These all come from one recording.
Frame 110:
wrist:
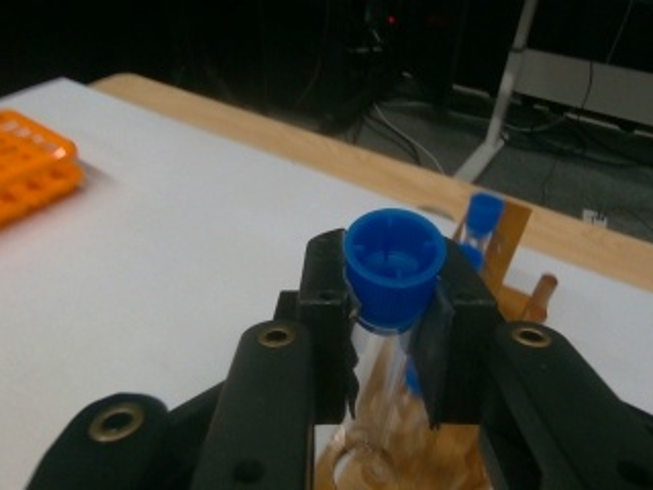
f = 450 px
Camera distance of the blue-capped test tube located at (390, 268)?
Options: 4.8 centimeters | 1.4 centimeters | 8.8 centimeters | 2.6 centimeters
8.8 centimeters
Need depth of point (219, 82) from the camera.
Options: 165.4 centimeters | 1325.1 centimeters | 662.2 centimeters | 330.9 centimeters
165.4 centimeters
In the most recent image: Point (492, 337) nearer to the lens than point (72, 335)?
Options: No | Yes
Yes
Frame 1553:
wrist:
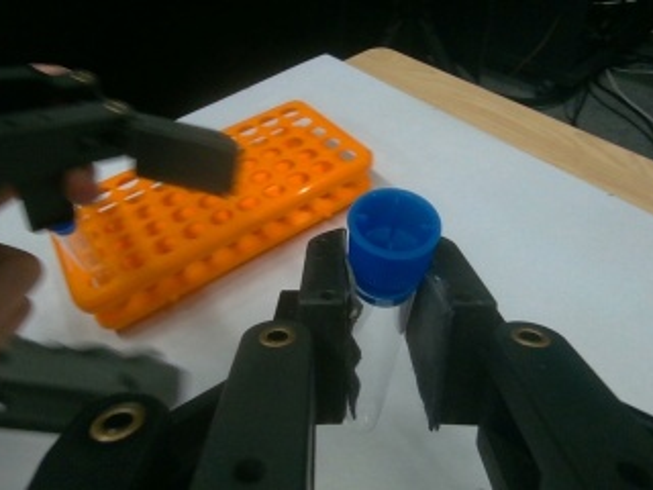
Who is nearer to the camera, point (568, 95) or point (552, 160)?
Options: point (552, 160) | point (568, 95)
point (552, 160)
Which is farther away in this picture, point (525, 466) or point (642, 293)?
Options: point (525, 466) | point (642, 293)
point (642, 293)
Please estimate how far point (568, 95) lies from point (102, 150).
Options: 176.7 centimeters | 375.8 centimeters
176.7 centimeters
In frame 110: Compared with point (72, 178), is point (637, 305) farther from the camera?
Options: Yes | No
No
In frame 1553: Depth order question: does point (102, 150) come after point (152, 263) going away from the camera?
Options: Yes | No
No
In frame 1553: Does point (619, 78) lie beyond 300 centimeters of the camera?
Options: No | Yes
No
